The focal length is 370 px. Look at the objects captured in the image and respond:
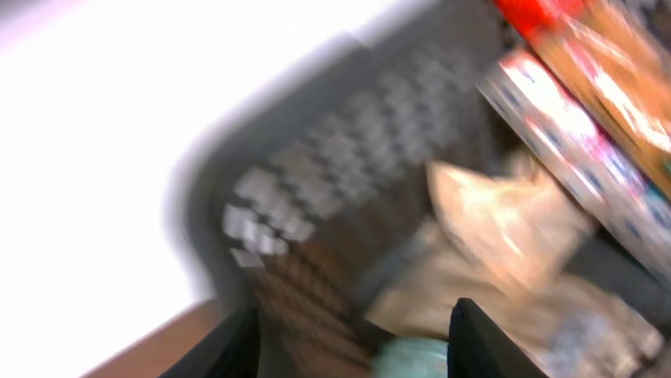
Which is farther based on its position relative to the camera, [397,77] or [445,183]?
[445,183]

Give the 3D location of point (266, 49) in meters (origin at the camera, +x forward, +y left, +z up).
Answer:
(0.342, 0.064, 0.128)

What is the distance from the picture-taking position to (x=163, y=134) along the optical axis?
1.134 ft

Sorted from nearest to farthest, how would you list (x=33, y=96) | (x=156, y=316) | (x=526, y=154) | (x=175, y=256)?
(x=33, y=96), (x=526, y=154), (x=175, y=256), (x=156, y=316)

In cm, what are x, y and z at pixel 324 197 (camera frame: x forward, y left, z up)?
(33.2, 1.0, -0.8)

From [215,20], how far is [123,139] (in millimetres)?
135

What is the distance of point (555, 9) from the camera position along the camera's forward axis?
28.9 cm

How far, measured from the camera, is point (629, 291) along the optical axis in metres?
0.351

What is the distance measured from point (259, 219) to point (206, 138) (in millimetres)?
130

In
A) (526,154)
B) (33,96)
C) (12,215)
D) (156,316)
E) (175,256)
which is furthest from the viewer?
(156,316)

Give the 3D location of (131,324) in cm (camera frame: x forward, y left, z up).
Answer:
(48.4, 27.2, -18.0)

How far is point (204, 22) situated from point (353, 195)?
195 millimetres

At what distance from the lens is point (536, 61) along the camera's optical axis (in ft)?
1.058

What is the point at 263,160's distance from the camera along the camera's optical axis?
0.910ft

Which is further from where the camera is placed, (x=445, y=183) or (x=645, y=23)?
(x=445, y=183)

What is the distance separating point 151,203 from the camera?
385mm

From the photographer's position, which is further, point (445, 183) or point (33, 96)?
point (445, 183)

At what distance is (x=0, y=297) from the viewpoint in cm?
37.2

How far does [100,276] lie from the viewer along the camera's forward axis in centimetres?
41.2

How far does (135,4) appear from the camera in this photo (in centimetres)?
27.5

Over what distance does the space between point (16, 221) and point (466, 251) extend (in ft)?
1.388

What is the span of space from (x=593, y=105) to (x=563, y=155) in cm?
5.0

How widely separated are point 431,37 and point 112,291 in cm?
44.1
